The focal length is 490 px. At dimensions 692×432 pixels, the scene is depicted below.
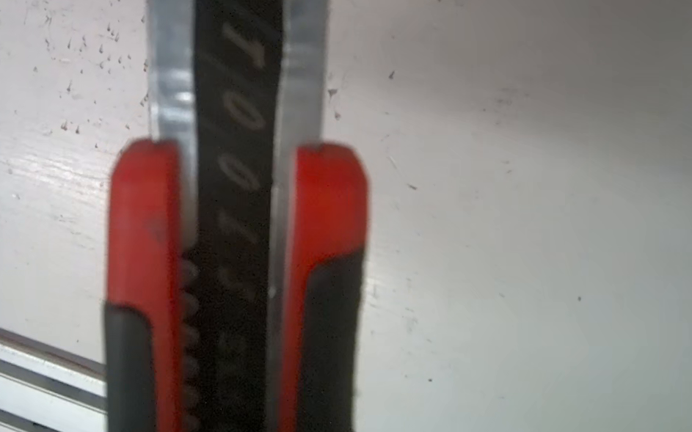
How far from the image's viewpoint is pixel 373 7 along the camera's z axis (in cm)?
20.7

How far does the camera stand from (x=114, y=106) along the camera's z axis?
0.21 m

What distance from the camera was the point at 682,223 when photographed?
244mm

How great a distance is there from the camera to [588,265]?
0.25m

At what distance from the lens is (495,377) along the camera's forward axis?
26.2 cm

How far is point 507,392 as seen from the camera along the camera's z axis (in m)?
0.26

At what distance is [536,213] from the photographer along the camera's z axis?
239mm

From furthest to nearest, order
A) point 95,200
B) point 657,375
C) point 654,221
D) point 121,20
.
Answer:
point 657,375, point 654,221, point 95,200, point 121,20

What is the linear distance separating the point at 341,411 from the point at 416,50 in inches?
6.97

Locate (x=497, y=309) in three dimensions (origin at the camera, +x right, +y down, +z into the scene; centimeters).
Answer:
(6.5, 3.8, 25.1)

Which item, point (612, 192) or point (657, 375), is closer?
point (612, 192)

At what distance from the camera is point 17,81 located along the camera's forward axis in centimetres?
20.2

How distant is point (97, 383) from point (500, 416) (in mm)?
203

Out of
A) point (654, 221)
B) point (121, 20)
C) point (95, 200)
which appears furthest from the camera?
point (654, 221)

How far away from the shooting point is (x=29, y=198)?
21.9cm

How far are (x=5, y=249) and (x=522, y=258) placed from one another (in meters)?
0.25

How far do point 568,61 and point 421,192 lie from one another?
75mm

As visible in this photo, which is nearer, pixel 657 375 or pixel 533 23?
pixel 533 23

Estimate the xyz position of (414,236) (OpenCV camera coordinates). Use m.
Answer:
(0.028, 0.008, 0.238)

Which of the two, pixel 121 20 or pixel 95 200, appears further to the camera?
pixel 95 200

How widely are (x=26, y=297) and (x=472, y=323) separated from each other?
22.3 cm

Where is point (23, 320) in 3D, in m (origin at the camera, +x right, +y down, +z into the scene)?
(-0.171, 0.053, 0.238)

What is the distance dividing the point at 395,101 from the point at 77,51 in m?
0.14
